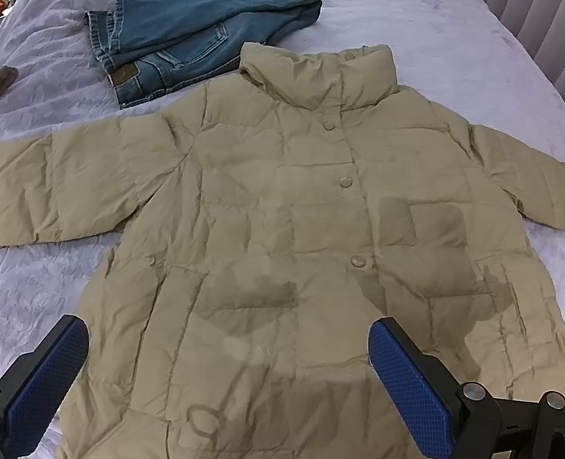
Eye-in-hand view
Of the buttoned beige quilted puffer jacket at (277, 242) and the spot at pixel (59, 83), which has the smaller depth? That would be the buttoned beige quilted puffer jacket at (277, 242).
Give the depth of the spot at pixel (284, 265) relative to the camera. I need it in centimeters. It's about 32.0 cm away.
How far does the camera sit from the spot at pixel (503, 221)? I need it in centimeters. It's about 36.3 cm away.
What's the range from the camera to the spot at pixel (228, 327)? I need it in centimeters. Approximately 27.7 cm.
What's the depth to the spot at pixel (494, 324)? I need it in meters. Depth: 0.303 m.
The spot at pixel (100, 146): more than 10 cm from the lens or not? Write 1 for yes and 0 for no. 1
